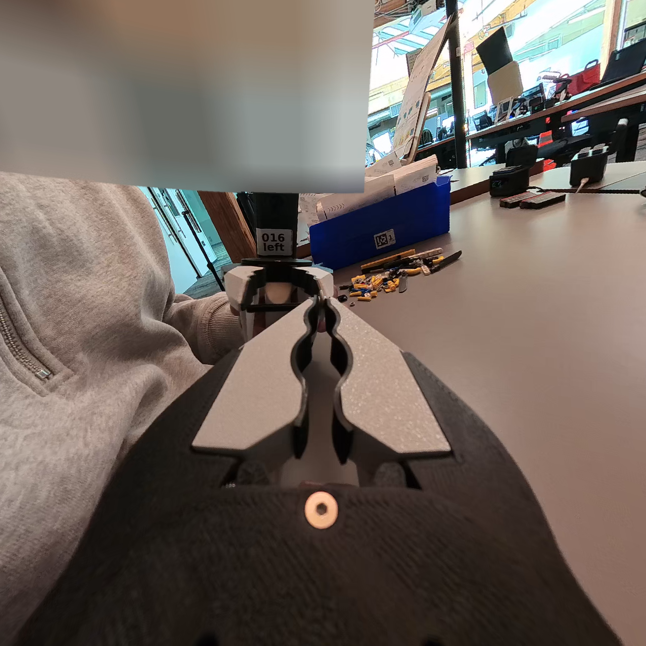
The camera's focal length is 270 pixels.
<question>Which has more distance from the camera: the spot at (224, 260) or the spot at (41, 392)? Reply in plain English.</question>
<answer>Between the spot at (224, 260) and the spot at (41, 392), the one that lies farther from the camera is the spot at (224, 260).</answer>
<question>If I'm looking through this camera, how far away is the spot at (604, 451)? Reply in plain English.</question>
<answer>The spot at (604, 451) appears at a camera distance of 14.8 centimetres.</answer>
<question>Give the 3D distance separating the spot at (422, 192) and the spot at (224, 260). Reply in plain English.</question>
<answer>Straight-line distance, the spot at (422, 192) to the spot at (224, 260): 484.5 centimetres.</answer>
